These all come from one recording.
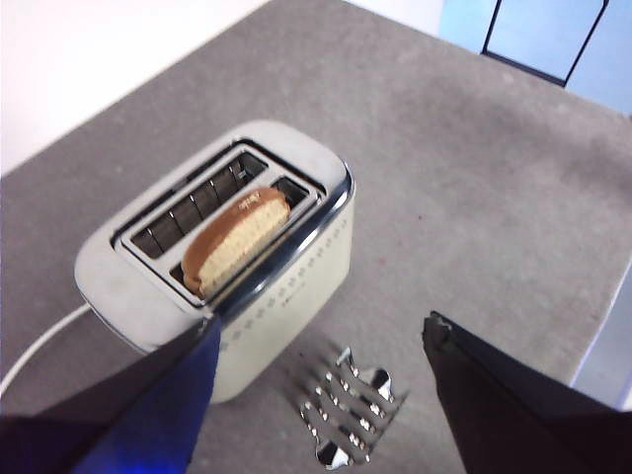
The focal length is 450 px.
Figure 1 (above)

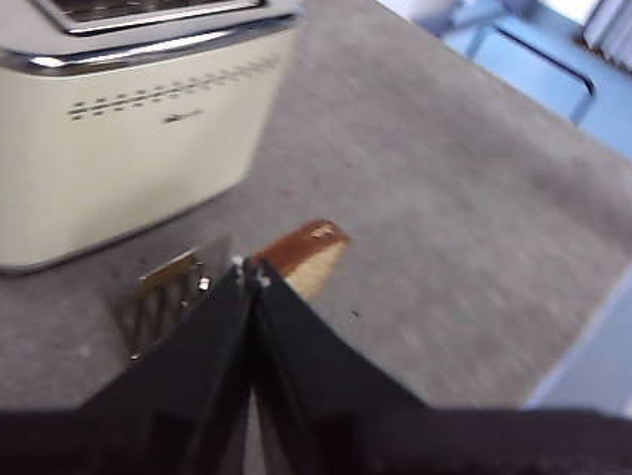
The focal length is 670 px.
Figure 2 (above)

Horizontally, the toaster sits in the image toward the left.
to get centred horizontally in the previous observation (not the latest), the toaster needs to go right.
